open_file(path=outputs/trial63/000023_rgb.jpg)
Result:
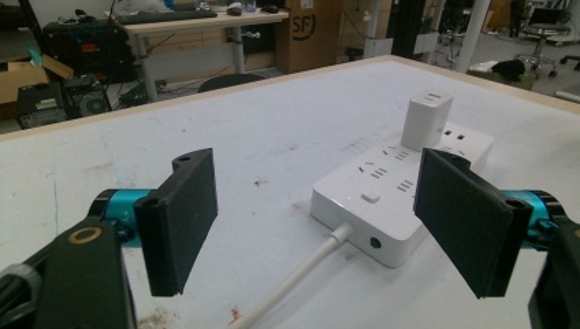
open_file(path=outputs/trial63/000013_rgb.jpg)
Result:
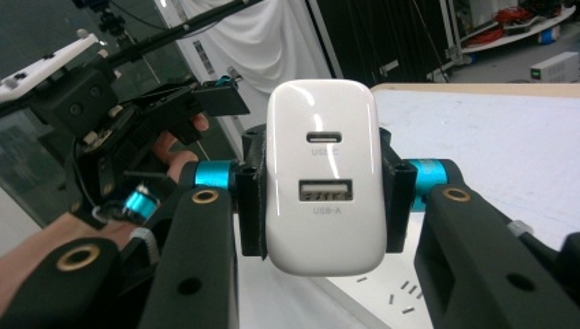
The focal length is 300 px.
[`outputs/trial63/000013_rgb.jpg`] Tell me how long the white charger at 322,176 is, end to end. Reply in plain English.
About 0.061 m.

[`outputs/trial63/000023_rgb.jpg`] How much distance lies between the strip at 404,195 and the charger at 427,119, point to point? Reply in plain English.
Around 0.085 m.

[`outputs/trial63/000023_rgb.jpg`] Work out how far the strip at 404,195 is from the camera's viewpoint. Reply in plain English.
About 0.241 m from the camera.

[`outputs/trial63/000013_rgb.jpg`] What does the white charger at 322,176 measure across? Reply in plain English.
Somewhere near 0.034 m.

